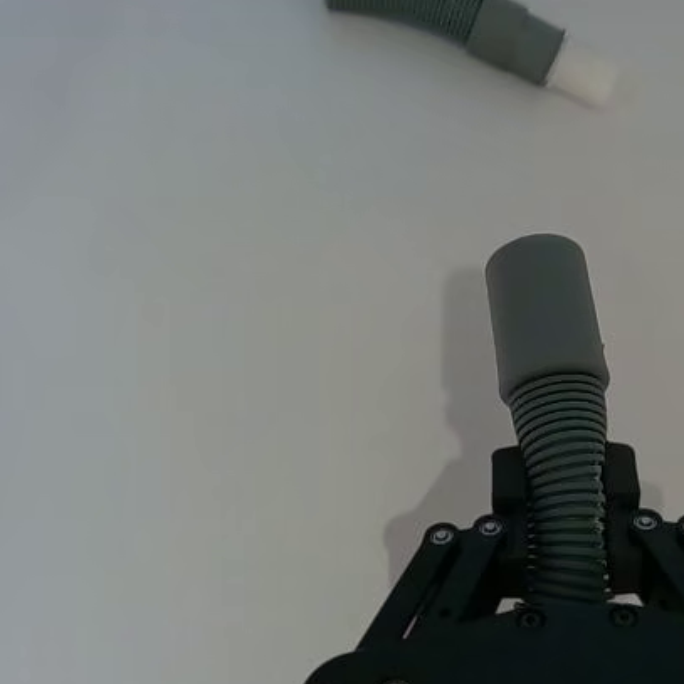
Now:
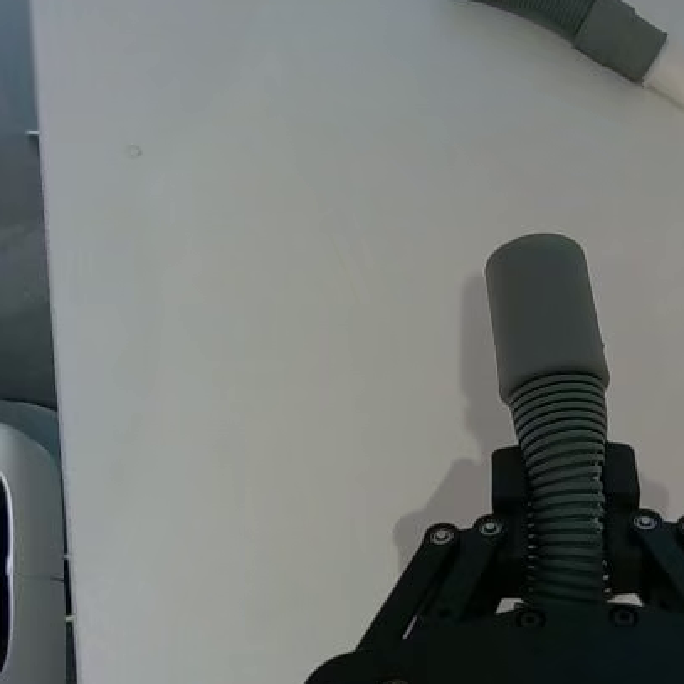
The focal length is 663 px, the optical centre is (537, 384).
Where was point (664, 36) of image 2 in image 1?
[562, 33]
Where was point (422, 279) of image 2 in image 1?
[311, 326]
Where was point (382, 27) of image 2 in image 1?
[249, 50]
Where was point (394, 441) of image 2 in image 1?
[288, 513]
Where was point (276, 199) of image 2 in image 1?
[137, 253]
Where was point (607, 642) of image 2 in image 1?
on the gripper
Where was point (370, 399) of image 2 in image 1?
[258, 468]
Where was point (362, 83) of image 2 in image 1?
[229, 114]
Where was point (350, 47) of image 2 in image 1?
[214, 76]
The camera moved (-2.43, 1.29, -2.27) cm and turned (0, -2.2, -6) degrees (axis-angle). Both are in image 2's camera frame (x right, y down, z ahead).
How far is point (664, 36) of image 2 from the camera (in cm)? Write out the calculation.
Match in image 1: (562, 33)
Lens distortion: small
Corrected for the turn = (562, 33) rotated by (0, 2.2, 6) degrees = (624, 38)
Parallax in x = 624 - 664 = -40 px
Pixels from centre = 624 - 537 = 87 px
Depth = (focal length * move right - pixels from centre * move ahead) / parallax = (663 * (-2.43) - 87 * (-2.27)) / (-40) = (-1611.09 - (-197.49)) / (-40) = -1413.6 / (-40) = 35.3 cm
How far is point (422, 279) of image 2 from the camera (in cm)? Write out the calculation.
Match in image 1: (311, 326)
Lens distortion: small
Corrected for the turn = (311, 326) rotated by (0, 2.2, 6) degrees = (346, 305)
Parallax in x = 346 - 422 = -76 px
Pixels from centre = 346 - 537 = -191 px
Depth = (focal length * move right - pixels from centre * move ahead) / parallax = (663 * (-2.43) - (-191) * (-2.27)) / (-76) = (-1611.09 - 433.57) / (-76) = -2044.66 / (-76) = 26.9 cm
